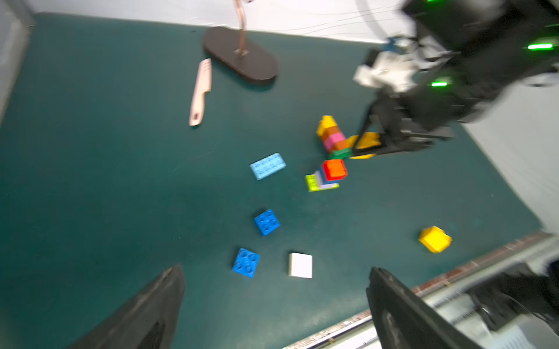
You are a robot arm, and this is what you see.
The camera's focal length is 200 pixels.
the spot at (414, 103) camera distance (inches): 8.8
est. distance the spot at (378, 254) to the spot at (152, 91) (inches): 21.7
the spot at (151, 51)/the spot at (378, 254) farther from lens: spot at (151, 51)
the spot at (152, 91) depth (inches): 16.4
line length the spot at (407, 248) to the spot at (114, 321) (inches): 18.3
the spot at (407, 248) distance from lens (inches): 15.4
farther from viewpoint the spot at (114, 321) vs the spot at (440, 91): spot at (440, 91)
